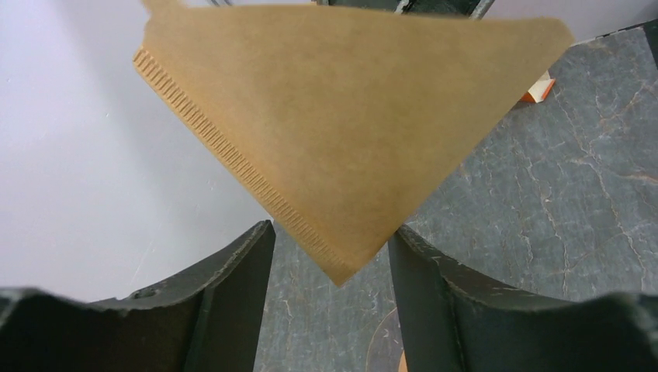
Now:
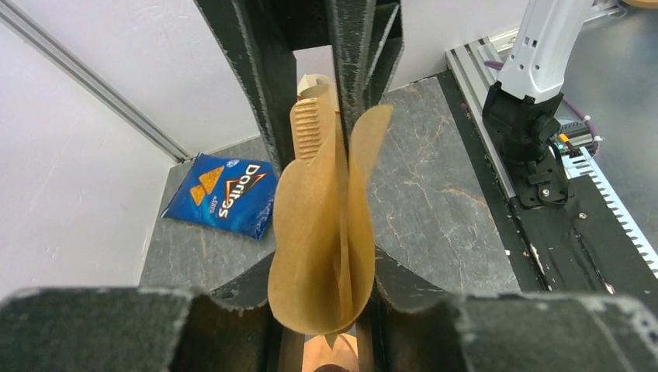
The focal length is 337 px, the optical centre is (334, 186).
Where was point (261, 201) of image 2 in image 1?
hidden
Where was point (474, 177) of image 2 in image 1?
out of view
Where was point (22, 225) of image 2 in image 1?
[193, 159]
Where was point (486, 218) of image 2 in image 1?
out of view
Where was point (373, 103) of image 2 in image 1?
moved
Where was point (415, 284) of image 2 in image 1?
on the gripper
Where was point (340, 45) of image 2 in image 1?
moved
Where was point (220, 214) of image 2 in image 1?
hidden
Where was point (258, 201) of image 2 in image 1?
hidden
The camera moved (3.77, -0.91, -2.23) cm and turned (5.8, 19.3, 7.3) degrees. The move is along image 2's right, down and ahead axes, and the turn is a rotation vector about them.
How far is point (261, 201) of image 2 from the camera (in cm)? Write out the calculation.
Same point in image 1: hidden, so can't triangulate
Depth by eye ≈ 64.4 cm
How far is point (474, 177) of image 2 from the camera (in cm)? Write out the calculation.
Same point in image 1: out of view, so can't triangulate
Depth by eye ≈ 55.3 cm
